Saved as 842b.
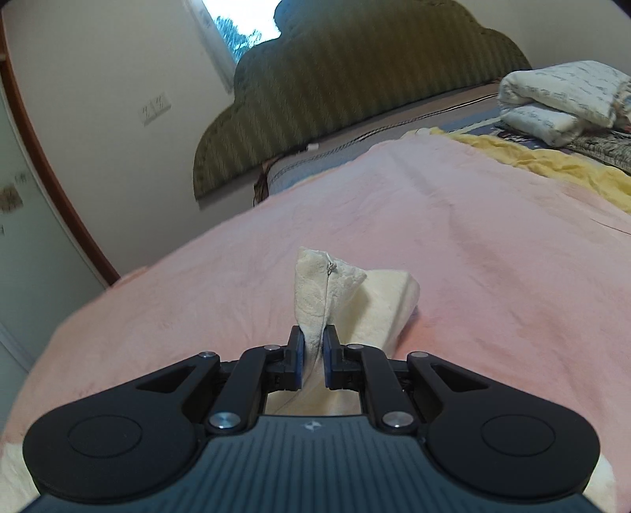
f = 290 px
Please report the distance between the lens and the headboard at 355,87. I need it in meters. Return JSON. {"estimate_m": 1.300}
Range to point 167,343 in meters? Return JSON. {"estimate_m": 0.369}
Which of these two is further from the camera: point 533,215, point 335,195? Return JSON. {"estimate": "point 335,195"}
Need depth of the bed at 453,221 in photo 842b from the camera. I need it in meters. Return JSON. {"estimate_m": 0.322}
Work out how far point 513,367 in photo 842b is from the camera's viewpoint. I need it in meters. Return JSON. {"estimate_m": 0.166}
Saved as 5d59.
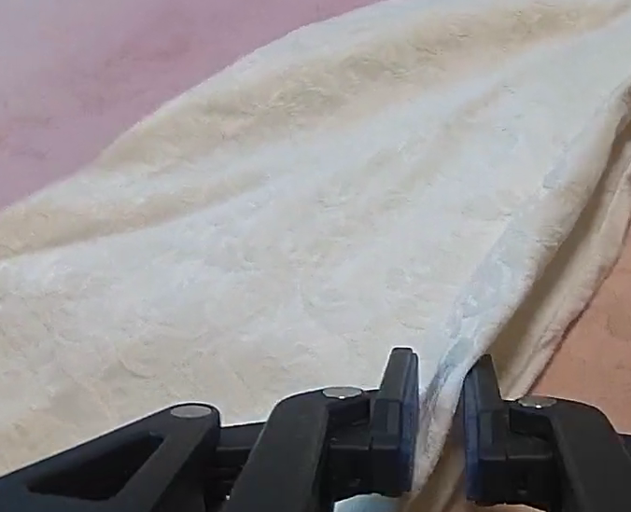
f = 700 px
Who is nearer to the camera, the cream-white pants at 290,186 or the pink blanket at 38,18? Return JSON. {"estimate": "cream-white pants"}
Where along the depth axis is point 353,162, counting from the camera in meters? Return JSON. {"estimate_m": 0.242}
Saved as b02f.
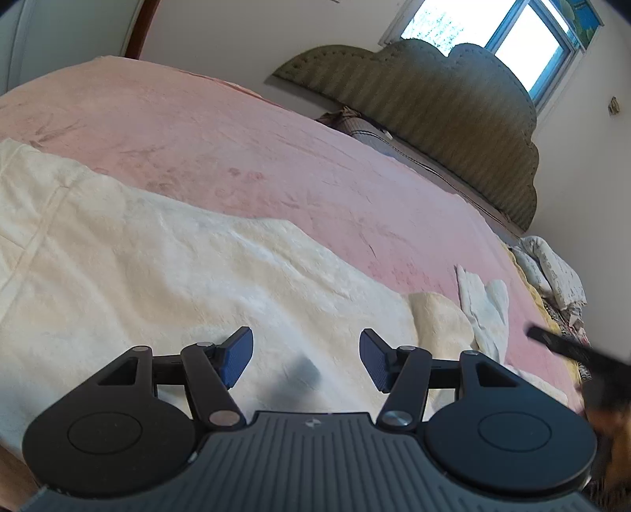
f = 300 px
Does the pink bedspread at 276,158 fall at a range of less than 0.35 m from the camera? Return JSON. {"estimate": false}
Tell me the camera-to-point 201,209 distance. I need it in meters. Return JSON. {"estimate_m": 0.279}
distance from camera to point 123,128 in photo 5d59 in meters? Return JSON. {"estimate_m": 0.342}
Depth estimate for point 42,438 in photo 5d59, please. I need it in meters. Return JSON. {"estimate_m": 0.190}
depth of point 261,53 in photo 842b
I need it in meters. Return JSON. {"estimate_m": 1.113}
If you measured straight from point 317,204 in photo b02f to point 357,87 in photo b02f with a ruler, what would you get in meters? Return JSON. {"estimate_m": 1.238}
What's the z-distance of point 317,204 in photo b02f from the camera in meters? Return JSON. {"estimate_m": 0.396}
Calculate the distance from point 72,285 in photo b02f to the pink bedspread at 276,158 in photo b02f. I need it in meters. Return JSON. {"estimate_m": 0.359}
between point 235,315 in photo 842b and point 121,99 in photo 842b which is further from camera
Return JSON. {"estimate": "point 121,99 in photo 842b"}
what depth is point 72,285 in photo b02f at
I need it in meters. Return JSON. {"estimate_m": 0.148}
